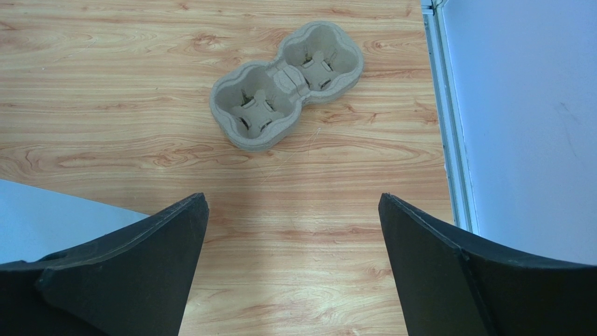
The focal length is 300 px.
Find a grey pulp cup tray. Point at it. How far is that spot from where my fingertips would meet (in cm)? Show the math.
Where the fingertips would meet: pixel (293, 201), depth ≈ 14.9 cm
Grey pulp cup tray: pixel (260, 96), depth ≈ 42.7 cm
Ahead = object depth - fingertip depth = 42.7 - 14.9 = 27.8 cm
Right of the fingertips ≈ -4.9 cm
Down from the fingertips ≈ -11.7 cm
Total distance = √(ahead² + right² + down²) = √(27.8² + (-4.9)² + (-11.7)²) = 30.6 cm
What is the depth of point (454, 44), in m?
0.540
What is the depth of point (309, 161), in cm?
43.5
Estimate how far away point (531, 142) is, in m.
0.390
